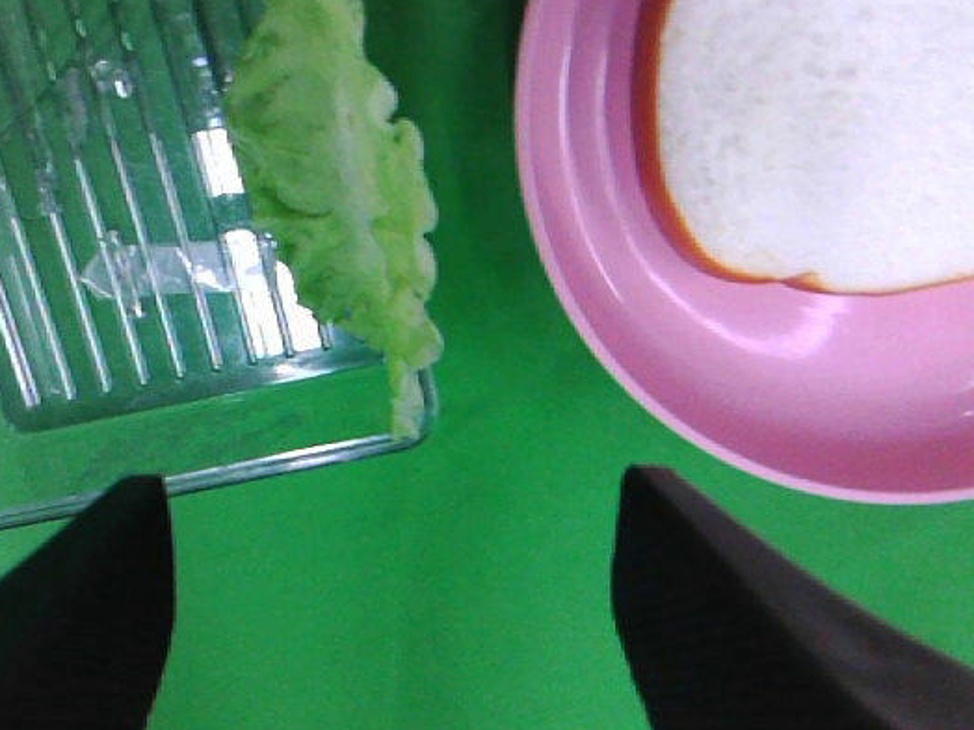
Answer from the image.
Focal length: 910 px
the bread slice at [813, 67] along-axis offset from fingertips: 13 centimetres
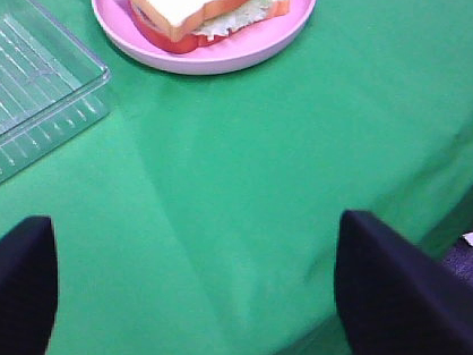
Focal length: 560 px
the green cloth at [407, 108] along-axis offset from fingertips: 32 centimetres
